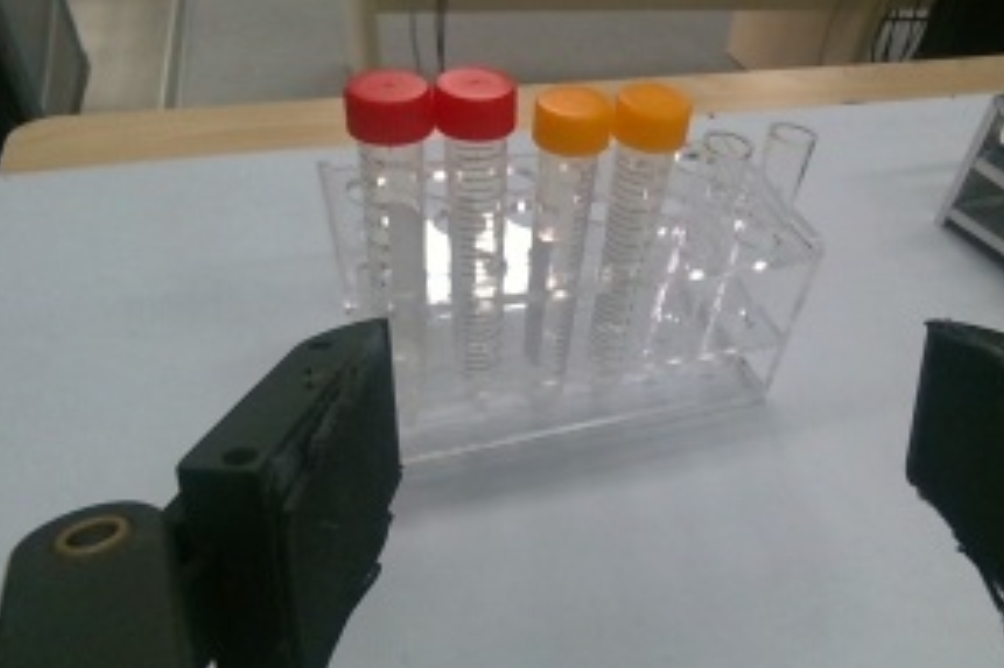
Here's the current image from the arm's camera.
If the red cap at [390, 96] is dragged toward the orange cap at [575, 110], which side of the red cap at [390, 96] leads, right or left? right
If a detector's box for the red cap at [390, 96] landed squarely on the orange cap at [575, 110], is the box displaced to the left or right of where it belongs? right
